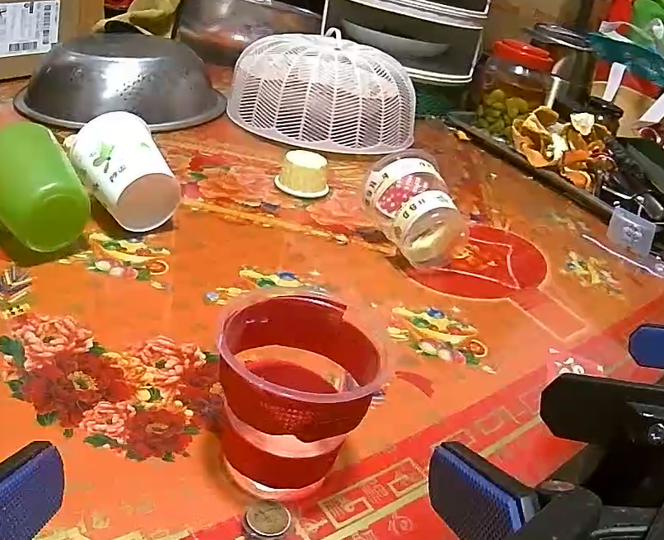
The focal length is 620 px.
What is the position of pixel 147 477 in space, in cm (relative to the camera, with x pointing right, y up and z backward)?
(-8.4, -9.6, -26.1)

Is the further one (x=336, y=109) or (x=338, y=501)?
(x=336, y=109)

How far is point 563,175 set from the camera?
2.320 feet

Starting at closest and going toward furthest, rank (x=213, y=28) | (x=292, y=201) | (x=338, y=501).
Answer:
(x=338, y=501), (x=292, y=201), (x=213, y=28)

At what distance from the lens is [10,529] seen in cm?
9.9

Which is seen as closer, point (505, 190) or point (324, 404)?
point (324, 404)

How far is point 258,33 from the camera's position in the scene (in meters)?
0.88

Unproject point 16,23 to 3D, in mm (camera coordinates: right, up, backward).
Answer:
(-393, 326, -667)

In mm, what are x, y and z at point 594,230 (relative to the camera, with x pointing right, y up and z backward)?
(295, 47, -641)

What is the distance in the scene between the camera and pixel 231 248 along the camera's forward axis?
0.45 meters

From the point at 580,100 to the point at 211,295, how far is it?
0.66m

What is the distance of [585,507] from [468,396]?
0.900 feet

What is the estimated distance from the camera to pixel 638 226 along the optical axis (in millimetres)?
626

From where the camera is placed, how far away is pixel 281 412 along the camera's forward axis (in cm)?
22.7

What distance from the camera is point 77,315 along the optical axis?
345 millimetres

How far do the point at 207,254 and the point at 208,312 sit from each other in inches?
2.68

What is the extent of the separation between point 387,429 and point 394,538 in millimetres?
70

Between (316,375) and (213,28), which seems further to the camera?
(213,28)

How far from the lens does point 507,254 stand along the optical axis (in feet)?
1.76

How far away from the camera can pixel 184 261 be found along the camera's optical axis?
1.376ft

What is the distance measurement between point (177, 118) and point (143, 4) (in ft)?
0.86

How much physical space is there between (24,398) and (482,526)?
0.822 ft

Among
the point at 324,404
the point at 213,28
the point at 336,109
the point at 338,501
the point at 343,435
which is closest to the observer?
the point at 324,404
